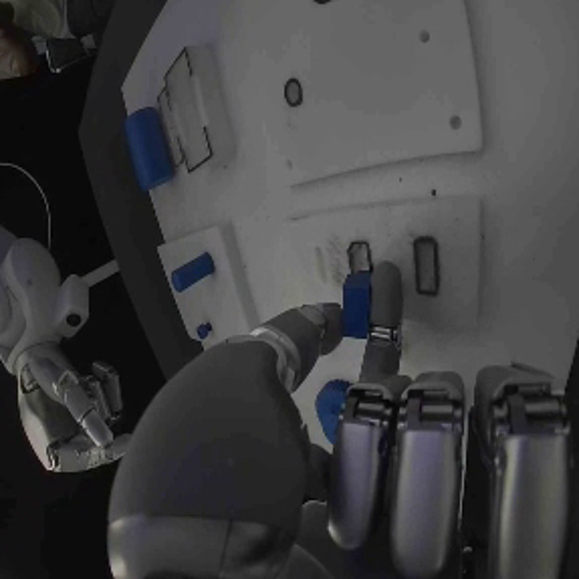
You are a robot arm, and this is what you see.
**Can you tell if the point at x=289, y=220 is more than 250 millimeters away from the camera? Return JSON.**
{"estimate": false}

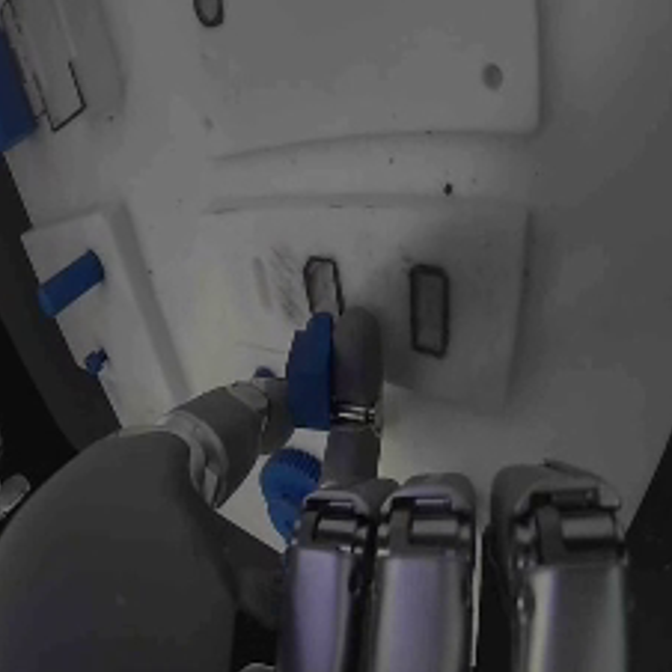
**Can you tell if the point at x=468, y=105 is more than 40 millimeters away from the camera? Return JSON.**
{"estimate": true}

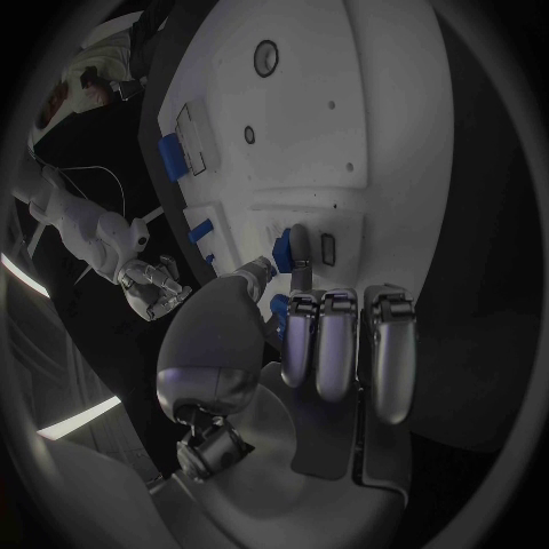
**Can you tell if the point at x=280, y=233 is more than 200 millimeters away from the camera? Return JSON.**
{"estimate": false}

